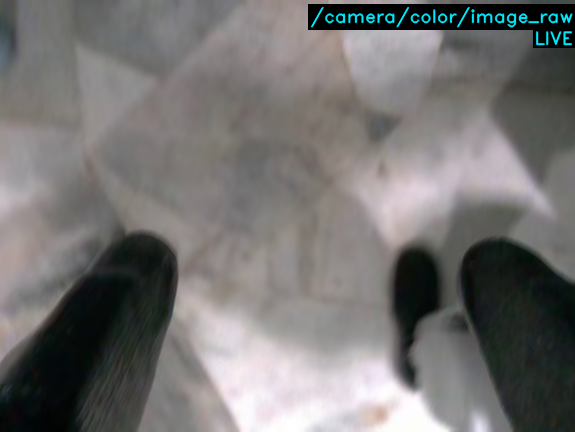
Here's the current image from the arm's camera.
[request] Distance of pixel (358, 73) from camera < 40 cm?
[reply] no
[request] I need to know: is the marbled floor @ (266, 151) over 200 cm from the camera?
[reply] no
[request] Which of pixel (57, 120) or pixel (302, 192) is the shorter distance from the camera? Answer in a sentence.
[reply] Pixel (302, 192) is closest.
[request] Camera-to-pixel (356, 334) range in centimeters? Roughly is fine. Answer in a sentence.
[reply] It's about 69 cm away.
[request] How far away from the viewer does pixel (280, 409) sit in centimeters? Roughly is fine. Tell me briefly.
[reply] Roughly 71 cm from the viewpoint.
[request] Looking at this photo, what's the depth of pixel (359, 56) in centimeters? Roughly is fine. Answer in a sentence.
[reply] It's 73 cm away.
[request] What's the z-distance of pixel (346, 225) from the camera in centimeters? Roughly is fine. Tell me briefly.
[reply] 71 cm.
